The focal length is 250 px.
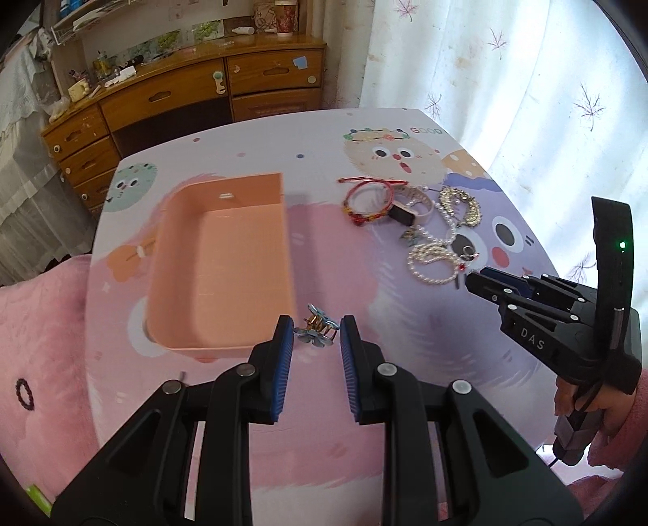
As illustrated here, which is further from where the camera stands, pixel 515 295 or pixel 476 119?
pixel 476 119

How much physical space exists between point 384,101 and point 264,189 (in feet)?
1.556

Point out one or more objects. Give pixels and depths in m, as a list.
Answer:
- flower clip (317, 331): 0.130 m
- pink box (227, 265): 0.248 m

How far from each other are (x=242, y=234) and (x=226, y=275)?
5.2 centimetres

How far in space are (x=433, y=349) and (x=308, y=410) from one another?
0.132m

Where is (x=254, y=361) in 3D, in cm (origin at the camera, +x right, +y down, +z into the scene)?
(-2.2, 3.8, 7.9)

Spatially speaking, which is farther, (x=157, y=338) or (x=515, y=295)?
(x=157, y=338)

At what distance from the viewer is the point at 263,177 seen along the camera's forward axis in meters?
0.257

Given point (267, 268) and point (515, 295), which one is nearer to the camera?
point (515, 295)

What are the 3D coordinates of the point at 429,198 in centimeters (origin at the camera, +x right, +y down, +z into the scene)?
(14.4, -7.1, 29.5)

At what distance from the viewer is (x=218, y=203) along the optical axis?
0.273 m

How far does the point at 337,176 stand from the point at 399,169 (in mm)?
102

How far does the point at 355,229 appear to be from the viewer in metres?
0.284

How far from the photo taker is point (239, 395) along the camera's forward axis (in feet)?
0.201

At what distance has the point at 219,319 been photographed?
0.217m

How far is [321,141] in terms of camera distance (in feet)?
1.235

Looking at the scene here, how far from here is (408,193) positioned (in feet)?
1.017

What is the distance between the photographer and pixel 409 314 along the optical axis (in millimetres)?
232
